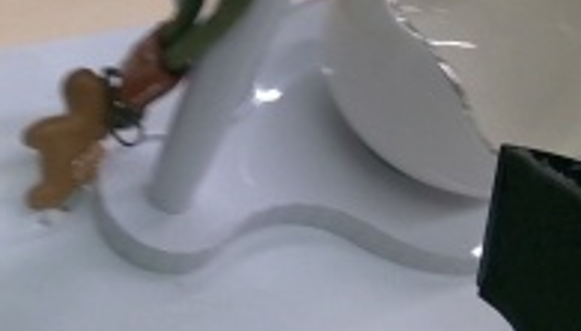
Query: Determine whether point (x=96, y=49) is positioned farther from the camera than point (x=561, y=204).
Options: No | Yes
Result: Yes
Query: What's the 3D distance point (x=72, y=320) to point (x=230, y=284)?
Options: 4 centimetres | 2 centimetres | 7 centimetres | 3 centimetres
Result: 7 centimetres
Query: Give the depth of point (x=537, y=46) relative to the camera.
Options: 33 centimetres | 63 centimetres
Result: 33 centimetres
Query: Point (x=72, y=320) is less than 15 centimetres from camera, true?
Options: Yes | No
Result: No
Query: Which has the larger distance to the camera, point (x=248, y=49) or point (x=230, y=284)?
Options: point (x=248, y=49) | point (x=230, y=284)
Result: point (x=230, y=284)
